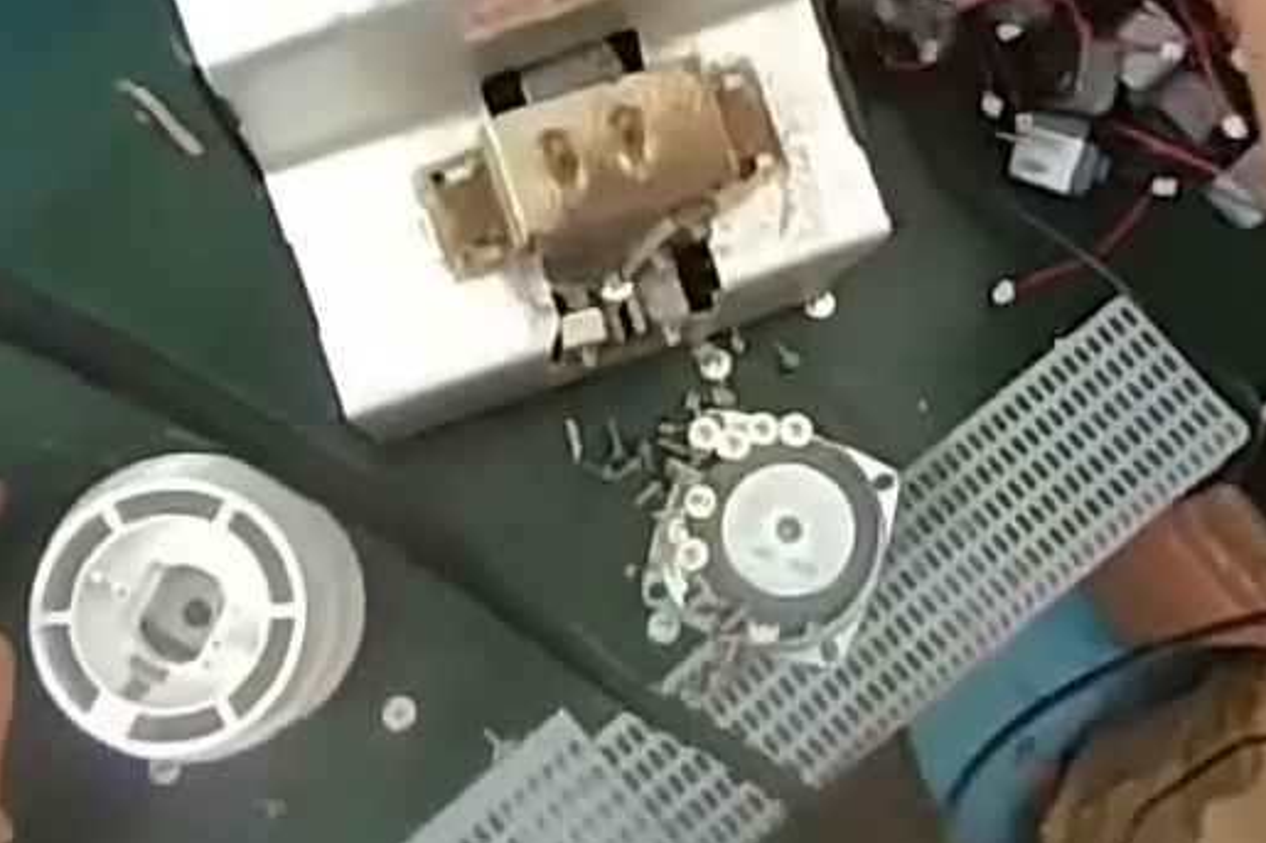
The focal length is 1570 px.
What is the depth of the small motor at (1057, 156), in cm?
39.7
